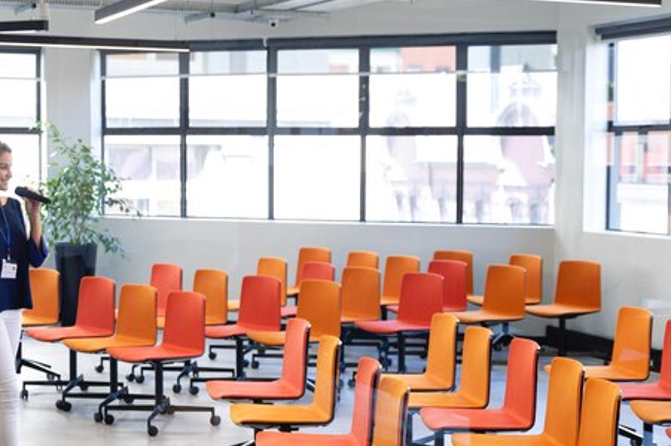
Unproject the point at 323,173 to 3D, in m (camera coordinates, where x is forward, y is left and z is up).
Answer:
(13.60, 0.13, 0.54)

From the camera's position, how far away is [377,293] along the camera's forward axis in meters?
10.5

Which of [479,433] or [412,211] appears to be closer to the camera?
[479,433]

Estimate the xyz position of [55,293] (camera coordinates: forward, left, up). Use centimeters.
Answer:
(1006, 225, -57)

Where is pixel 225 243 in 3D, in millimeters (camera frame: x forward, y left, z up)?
(13521, 1187, -216)

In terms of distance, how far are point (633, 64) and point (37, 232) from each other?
285 inches

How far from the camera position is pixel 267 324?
9739 millimetres

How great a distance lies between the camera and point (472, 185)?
42.4ft

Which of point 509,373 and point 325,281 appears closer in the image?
point 509,373

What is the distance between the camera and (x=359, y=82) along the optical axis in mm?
13337

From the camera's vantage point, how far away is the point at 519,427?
6.31 meters

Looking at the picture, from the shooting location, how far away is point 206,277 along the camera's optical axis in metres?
10.3

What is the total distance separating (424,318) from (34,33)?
204 inches

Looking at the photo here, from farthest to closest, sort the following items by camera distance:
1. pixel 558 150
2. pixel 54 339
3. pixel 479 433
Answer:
pixel 558 150 → pixel 54 339 → pixel 479 433

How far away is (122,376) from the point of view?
10.5 m

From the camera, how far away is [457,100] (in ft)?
42.3

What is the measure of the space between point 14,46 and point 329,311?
645cm

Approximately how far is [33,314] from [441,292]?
3.29m

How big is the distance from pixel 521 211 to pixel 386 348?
277 cm

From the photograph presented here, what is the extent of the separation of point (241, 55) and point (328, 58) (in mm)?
1029

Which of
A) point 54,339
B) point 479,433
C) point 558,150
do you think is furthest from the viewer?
point 558,150

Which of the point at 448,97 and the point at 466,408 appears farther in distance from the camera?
the point at 448,97

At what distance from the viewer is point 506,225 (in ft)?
41.7
